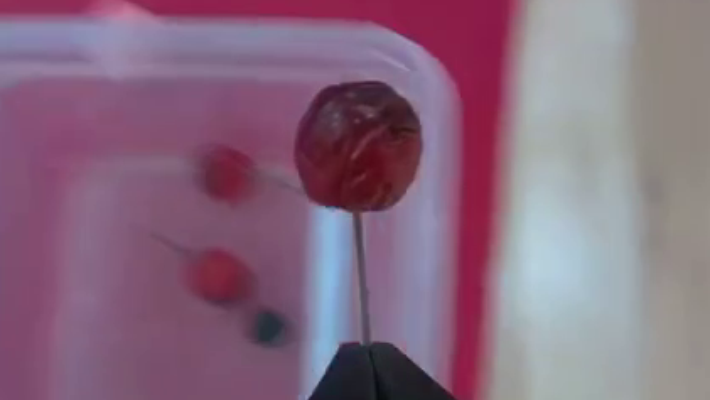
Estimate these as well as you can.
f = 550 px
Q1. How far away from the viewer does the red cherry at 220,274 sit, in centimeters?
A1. Maybe 21.6 centimeters.

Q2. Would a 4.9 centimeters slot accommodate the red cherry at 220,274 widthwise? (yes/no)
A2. Yes

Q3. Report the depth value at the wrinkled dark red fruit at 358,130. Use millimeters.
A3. 102 millimeters from the camera.

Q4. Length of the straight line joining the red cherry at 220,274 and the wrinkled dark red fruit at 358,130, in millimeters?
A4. About 125 millimeters.

